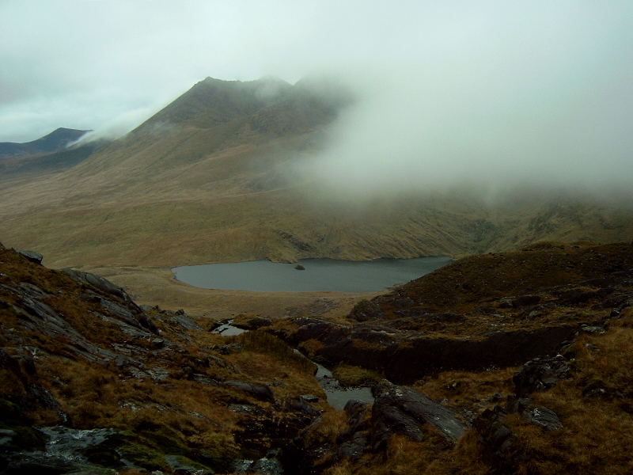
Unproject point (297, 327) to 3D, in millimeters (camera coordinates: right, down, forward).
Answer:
(-2938, 14191, 59281)

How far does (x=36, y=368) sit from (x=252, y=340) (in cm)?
3300

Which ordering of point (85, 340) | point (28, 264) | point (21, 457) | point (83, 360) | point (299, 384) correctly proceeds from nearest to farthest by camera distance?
point (21, 457) < point (83, 360) < point (85, 340) < point (28, 264) < point (299, 384)

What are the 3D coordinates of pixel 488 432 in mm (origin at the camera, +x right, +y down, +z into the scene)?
(6792, 7697, 14805)

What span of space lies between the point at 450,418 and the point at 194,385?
16.6 metres

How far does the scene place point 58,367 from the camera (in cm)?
1772

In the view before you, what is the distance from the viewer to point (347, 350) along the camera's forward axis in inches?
1838

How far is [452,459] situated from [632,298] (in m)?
25.0

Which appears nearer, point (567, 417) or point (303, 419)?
point (567, 417)

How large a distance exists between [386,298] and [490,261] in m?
19.1

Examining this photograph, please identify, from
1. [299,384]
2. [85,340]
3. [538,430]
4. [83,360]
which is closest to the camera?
[538,430]

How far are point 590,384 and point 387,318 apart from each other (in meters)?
44.7

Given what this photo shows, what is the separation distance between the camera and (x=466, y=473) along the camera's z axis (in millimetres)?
13906

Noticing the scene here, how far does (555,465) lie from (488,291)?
4941 centimetres

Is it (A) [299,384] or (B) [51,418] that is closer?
(B) [51,418]

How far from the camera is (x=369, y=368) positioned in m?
42.6

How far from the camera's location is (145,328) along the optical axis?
35.1 m

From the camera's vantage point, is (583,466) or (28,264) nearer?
(583,466)

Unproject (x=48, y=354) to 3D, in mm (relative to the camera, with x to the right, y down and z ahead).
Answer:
(-13621, 5935, 19078)

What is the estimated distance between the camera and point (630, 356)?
16.8 meters

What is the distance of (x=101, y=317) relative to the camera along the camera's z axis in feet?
99.8

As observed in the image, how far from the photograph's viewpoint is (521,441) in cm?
1311

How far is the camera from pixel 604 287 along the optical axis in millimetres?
44969
